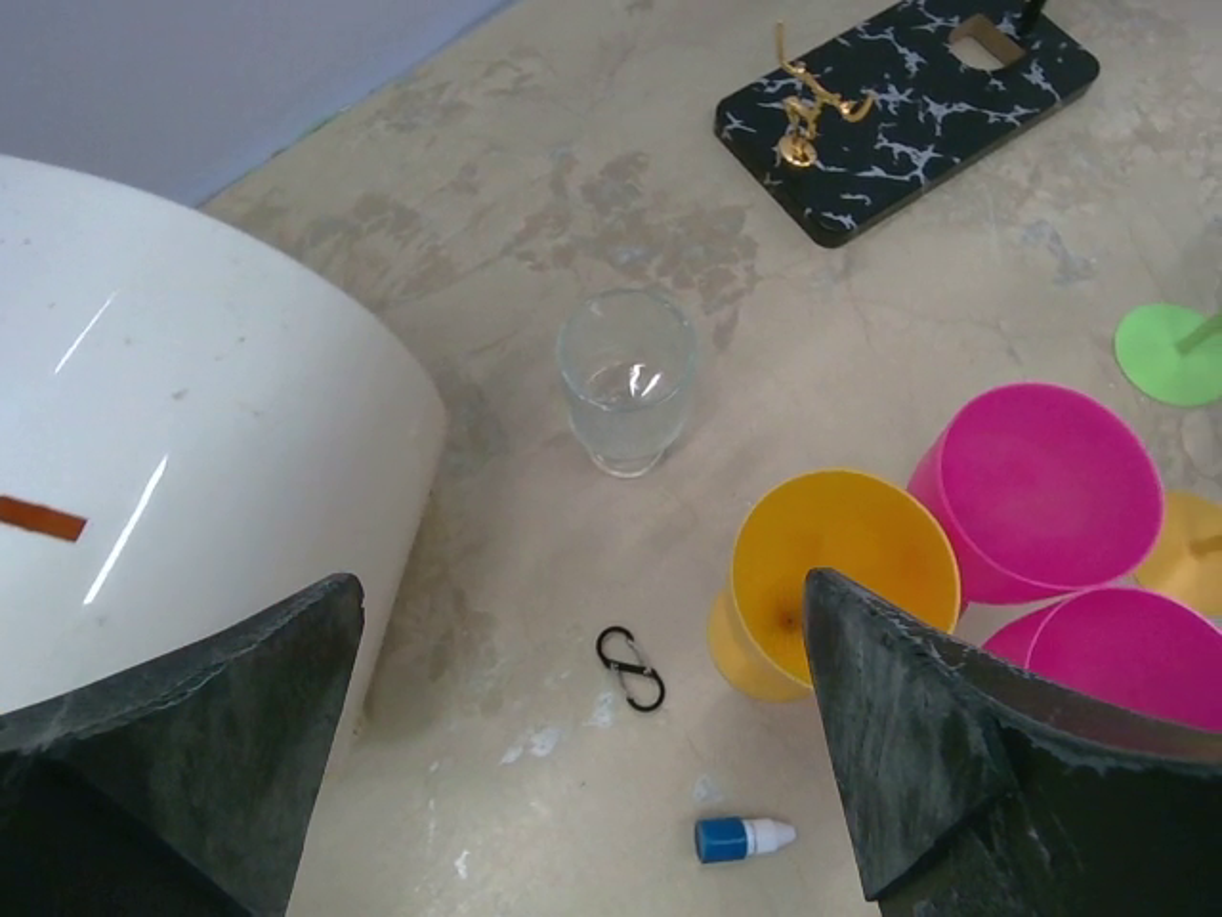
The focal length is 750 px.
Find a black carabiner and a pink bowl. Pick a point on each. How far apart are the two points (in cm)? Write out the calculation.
Black carabiner: pixel (617, 667), depth ≈ 41.5 cm
Pink bowl: pixel (1041, 488), depth ≈ 32.9 cm
Difference in the image plane ≈ 21.6 cm
Depth difference = 41.5 − 32.9 = 8.6 cm
Distance = √(difference in the image plane² + depth difference²) = √(21.6² + 8.6²) = 23.2 cm
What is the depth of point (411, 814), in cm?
39.5
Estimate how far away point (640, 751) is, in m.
0.405
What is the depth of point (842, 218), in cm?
49.7
